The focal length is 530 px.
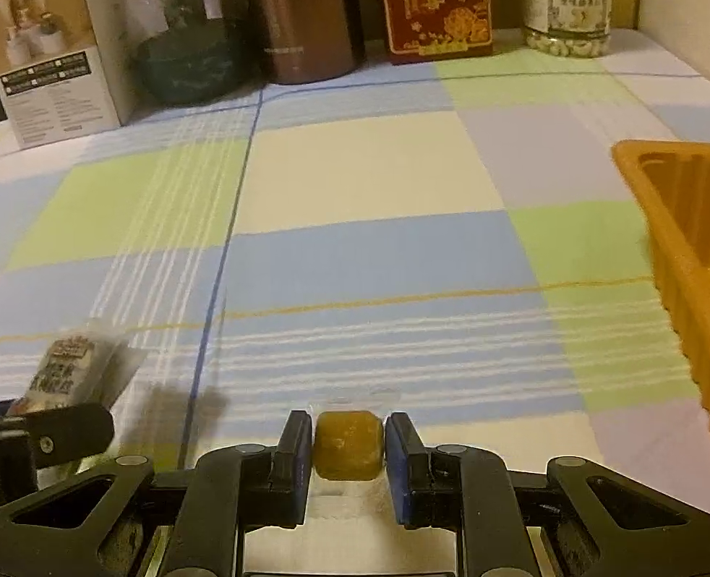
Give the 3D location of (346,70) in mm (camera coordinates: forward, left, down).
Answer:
(510, 8, -217)

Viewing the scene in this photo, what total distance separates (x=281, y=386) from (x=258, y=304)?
0.06m

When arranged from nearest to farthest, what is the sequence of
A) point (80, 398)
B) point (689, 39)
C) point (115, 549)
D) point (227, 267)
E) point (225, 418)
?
1. point (115, 549)
2. point (80, 398)
3. point (225, 418)
4. point (227, 267)
5. point (689, 39)

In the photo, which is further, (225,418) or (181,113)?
(181,113)

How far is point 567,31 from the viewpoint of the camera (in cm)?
47.8

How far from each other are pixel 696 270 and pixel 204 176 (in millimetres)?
340

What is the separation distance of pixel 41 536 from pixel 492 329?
0.718 ft

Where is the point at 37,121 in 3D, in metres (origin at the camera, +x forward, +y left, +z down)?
(0.479, 0.332, -0.177)

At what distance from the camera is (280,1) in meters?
0.46

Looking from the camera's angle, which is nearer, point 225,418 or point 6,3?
point 225,418

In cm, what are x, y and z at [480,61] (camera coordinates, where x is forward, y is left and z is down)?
(50.4, -12.7, -22.9)

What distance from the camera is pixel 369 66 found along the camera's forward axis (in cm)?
51.9

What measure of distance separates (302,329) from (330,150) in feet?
0.60

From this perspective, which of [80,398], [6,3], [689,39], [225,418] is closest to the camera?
[80,398]

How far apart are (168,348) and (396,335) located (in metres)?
0.12

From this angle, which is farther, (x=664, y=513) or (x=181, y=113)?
(x=181, y=113)

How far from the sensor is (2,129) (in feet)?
1.87

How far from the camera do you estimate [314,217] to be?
0.34 meters

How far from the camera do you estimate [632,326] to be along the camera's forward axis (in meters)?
0.24

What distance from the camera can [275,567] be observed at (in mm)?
177

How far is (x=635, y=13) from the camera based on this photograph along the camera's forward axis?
1.819 ft

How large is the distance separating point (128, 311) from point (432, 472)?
24.6cm

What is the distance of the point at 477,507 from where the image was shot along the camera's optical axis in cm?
7.5
